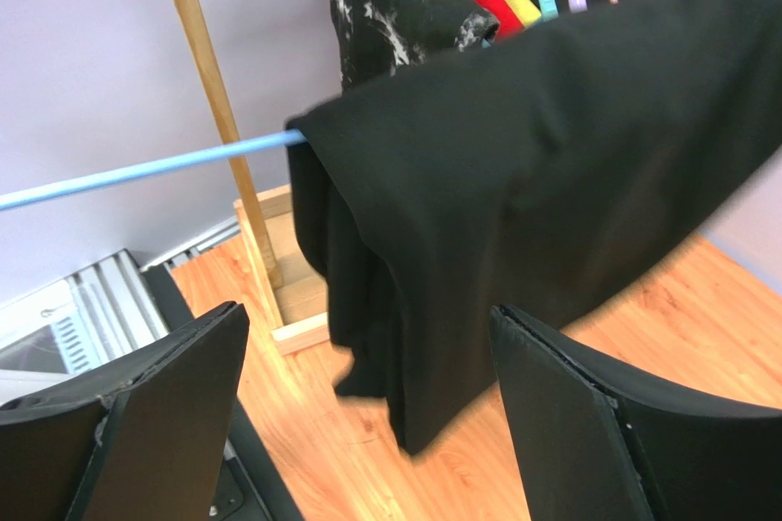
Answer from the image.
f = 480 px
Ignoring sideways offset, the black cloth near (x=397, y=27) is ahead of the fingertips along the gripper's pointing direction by 325 mm.
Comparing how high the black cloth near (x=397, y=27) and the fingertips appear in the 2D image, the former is higher.
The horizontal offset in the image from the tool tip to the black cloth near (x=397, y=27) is 26 mm right.
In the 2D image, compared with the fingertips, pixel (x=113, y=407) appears lower.
